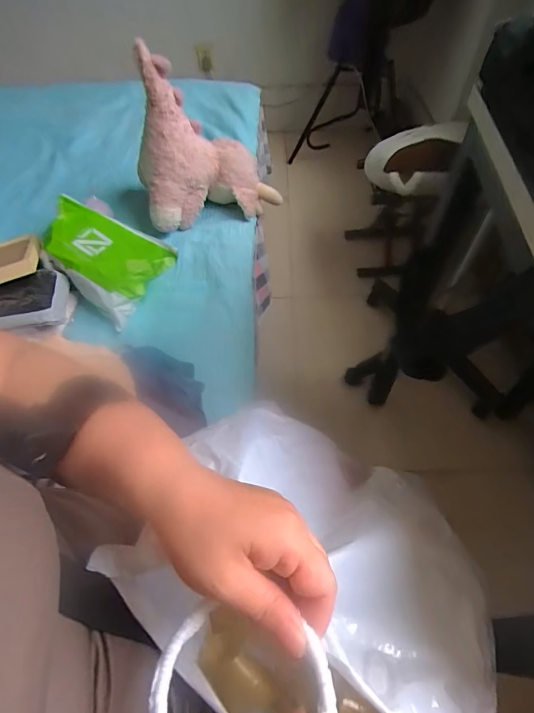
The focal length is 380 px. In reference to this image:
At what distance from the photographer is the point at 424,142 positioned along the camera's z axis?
3.344 feet

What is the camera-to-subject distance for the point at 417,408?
3.540 ft

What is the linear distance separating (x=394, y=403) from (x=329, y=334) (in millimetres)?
323

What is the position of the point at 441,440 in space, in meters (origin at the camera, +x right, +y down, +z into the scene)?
(0.488, 0.233, 1.066)

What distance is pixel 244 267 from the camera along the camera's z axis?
75.4cm

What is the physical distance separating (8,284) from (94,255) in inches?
5.35

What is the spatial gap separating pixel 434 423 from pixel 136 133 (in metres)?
1.074

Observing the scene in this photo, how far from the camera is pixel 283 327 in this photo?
131.5 cm

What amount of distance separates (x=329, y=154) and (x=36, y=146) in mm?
1201

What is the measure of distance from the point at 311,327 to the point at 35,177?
878mm

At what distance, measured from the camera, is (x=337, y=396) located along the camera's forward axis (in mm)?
1134

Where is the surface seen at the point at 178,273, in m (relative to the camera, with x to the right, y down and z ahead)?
(-0.167, -0.157, 0.723)

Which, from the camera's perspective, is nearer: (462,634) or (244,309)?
(462,634)

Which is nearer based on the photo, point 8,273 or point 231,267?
point 8,273

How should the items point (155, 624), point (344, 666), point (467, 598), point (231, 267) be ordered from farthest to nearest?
point (231, 267) > point (467, 598) > point (155, 624) > point (344, 666)

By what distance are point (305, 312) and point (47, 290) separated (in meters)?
0.888

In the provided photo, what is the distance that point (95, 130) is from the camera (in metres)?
1.012

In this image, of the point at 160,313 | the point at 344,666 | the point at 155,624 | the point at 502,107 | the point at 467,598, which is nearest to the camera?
the point at 344,666

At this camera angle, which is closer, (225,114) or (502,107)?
(502,107)

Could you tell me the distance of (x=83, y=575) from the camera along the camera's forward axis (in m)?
0.254

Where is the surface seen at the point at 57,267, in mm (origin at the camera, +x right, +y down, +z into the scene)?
(-354, -150, 645)

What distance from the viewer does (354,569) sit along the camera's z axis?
28.3cm

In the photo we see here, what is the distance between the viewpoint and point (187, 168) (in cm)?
73.0
